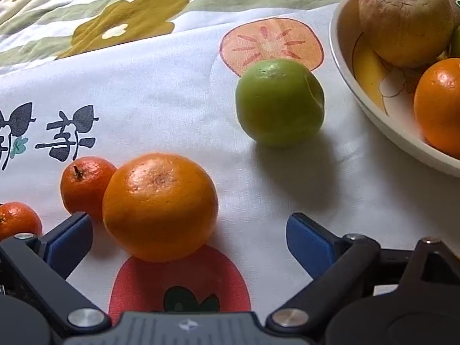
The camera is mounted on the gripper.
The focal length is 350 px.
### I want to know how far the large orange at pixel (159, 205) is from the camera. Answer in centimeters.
I'd estimate 15.7 cm.

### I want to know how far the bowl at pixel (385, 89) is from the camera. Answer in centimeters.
I'd estimate 21.2 cm.

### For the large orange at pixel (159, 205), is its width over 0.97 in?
Yes

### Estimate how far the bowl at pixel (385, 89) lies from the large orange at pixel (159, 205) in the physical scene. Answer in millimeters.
Looks like 172 mm.

